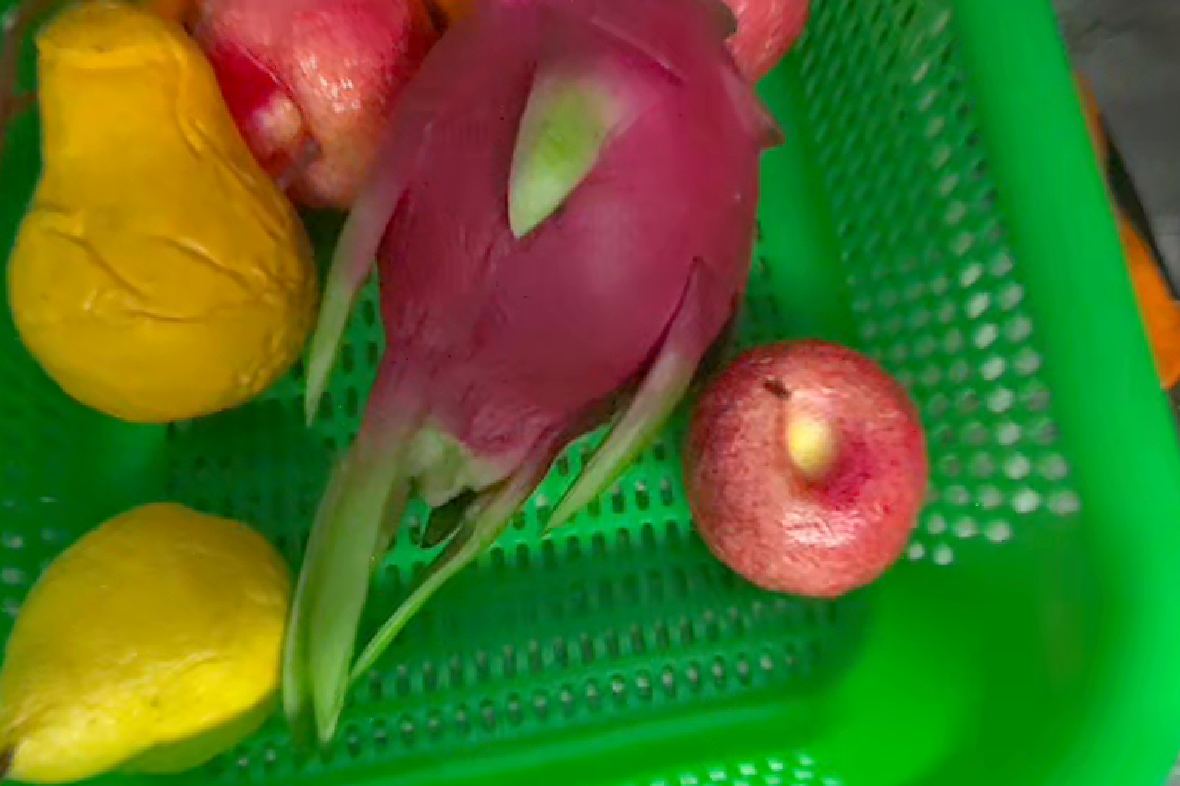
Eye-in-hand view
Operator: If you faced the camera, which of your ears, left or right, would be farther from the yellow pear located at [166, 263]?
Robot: left
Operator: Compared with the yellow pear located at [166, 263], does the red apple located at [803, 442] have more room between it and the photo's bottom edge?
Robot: no
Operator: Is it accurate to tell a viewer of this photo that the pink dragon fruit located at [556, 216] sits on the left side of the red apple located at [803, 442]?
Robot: yes
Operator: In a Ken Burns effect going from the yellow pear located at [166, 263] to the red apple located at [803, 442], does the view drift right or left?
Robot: right
